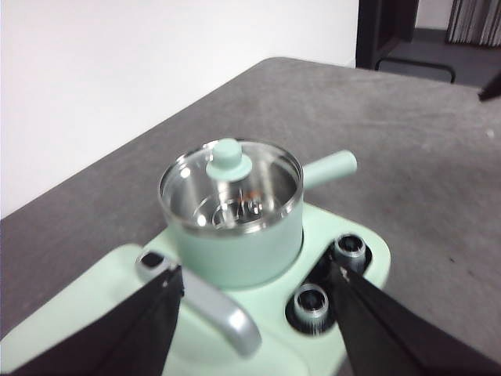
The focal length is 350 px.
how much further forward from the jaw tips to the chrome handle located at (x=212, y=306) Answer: 13.5 cm
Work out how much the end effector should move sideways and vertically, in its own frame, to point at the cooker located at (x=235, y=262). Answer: Left 2.2 cm / down 12.4 cm
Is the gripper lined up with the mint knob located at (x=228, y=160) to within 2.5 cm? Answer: Nope
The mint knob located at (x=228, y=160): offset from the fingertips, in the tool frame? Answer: Left 3.0 cm / down 2.9 cm / forward 24.4 cm
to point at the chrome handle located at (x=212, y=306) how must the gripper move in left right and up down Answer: Left 3.7 cm / down 12.2 cm
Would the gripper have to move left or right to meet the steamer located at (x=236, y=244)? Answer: Left
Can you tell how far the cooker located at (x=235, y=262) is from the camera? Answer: 35.6 cm
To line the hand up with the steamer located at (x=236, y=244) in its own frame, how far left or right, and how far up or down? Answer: Left 2.1 cm / down 9.8 cm
